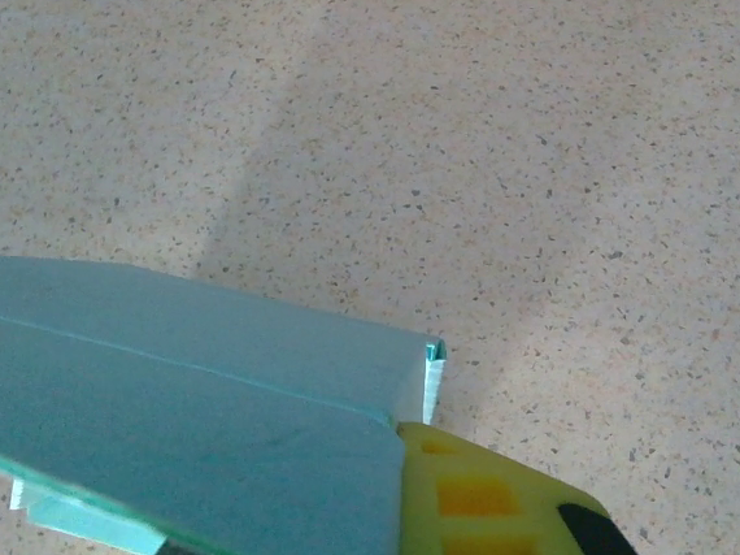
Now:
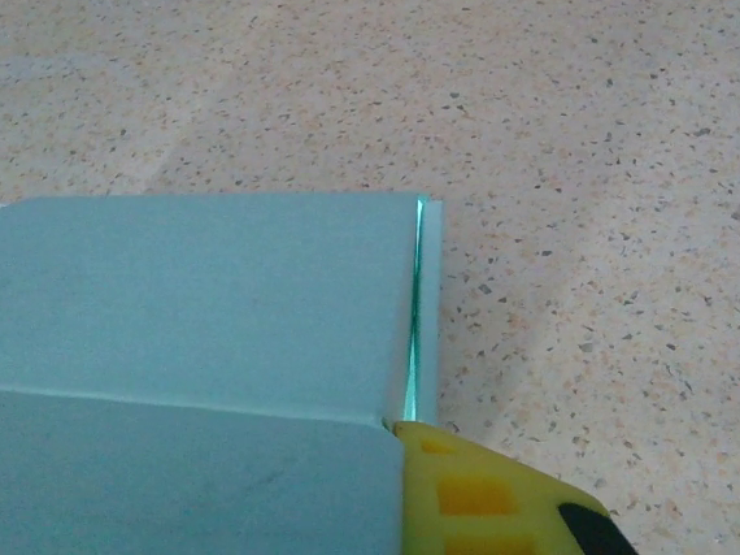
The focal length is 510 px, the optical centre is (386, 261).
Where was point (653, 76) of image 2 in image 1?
[587, 189]
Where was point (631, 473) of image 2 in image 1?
hidden
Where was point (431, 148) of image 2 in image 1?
[391, 250]
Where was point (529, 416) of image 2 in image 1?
hidden
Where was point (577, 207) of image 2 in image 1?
[504, 321]
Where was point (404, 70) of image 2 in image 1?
[373, 158]
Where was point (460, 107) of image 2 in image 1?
[419, 206]
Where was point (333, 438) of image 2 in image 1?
moved
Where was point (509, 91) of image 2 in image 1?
[463, 193]
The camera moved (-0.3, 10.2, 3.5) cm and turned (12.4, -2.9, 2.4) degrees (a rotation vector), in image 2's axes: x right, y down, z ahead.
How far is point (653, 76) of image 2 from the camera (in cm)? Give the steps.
In image 1: (587, 189)
Lens distortion: small
Without the rotation = (587, 189) rotated by (-12.4, 2.9, -2.4) degrees = (615, 291)
Shift in y = 291 − 76 = 215 px
Pixels from centre = 291 − 261 = 30 px
Depth = (focal length × move down − pixels from centre × move ahead) / shift = (510 × 10.2 − 30 × 3.5) / 215 = (5202 − 105) / 215 = 5097 / 215 = 23.7 cm
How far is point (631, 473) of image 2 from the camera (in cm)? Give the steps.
In image 1: hidden, so can't triangulate
Depth ≈ 15.1 cm
